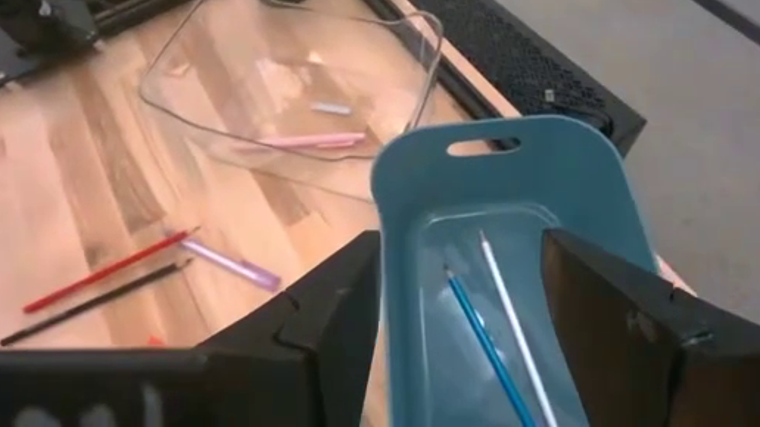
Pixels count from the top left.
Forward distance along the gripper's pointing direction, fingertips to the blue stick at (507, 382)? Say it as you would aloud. Two hundred millimetres.
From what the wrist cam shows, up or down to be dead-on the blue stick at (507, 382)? Down.
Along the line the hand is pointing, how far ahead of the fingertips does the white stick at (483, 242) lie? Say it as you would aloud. Two hundred ninety-three millimetres.
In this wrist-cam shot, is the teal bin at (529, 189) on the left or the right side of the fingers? Right.
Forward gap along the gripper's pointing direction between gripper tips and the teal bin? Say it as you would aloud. Three hundred seven millimetres.
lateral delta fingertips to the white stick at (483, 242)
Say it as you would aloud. Right by fifty-three millimetres.
